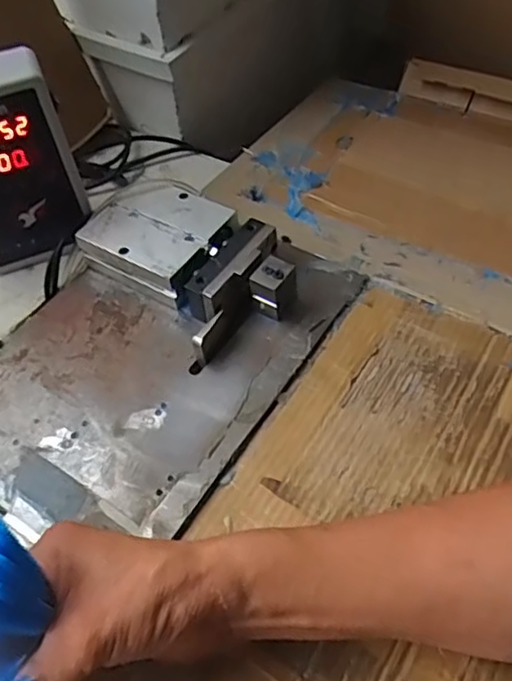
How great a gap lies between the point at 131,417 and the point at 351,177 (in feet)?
1.128

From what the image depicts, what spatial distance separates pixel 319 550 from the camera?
1.070 feet

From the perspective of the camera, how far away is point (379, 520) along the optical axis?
0.340 m

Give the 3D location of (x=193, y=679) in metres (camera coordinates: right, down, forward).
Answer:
(-0.036, 0.191, 0.360)

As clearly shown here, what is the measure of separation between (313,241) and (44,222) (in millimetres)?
250

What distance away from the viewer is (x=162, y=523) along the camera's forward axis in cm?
41.2

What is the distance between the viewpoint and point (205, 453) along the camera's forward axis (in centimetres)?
44.2

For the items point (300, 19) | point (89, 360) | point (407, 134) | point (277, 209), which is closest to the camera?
point (89, 360)

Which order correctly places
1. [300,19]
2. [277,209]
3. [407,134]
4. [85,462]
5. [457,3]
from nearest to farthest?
[85,462] → [277,209] → [407,134] → [457,3] → [300,19]

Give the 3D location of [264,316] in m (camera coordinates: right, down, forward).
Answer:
(0.008, -0.021, 0.512)

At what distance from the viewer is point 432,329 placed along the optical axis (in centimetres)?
50.2

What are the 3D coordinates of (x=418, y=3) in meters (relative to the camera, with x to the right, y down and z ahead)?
(0.220, -0.456, 0.806)

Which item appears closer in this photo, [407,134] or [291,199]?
[291,199]

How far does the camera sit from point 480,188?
607 mm

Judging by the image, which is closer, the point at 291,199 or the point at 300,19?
the point at 291,199

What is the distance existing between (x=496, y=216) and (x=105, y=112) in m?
0.447

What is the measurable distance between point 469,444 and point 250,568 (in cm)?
20.0

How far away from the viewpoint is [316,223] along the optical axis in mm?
588

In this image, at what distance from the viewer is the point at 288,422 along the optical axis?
0.456m

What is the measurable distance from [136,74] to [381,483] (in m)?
0.499

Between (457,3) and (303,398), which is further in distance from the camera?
(457,3)

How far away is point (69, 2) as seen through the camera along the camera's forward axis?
637mm

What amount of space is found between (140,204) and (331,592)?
0.376m
